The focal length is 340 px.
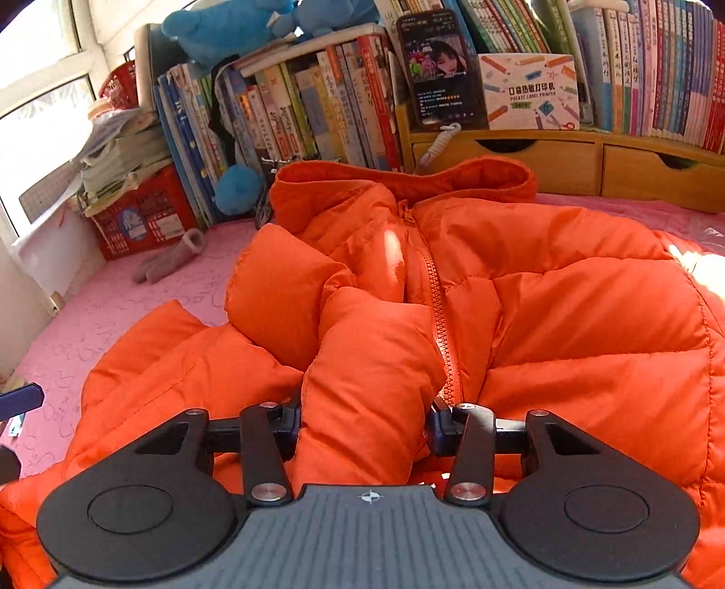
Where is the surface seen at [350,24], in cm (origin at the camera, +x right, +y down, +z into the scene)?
(-2.6, -37.9, 32.6)

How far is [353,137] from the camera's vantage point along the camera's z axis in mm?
423

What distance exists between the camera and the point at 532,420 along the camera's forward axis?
85 millimetres

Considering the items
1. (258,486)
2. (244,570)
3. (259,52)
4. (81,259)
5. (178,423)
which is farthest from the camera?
(81,259)

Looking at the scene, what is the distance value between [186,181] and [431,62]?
1.344 ft

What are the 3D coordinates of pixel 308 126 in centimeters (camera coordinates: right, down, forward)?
(-9.2, -27.3, 43.9)

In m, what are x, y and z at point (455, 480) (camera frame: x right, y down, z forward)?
(0.017, 0.034, 0.061)

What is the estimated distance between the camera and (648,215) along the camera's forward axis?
28.8 centimetres

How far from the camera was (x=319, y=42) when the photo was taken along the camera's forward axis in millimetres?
326

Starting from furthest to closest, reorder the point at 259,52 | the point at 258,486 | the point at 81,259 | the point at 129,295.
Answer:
the point at 81,259 > the point at 129,295 > the point at 259,52 > the point at 258,486

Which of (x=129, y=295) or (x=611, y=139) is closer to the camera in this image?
(x=611, y=139)

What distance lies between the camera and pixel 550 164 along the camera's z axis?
33.5 cm

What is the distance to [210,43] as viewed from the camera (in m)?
0.33

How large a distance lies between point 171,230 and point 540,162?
0.60 metres

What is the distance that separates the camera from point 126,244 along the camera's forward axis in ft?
1.92

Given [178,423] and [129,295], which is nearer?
[178,423]

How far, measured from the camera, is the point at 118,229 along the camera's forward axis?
0.56 meters

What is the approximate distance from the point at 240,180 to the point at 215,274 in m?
0.15

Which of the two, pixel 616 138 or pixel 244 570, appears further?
pixel 616 138

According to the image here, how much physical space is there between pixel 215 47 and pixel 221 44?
0.01m

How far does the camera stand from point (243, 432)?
0.08 m

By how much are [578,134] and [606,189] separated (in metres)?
0.08

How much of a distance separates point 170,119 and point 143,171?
94mm
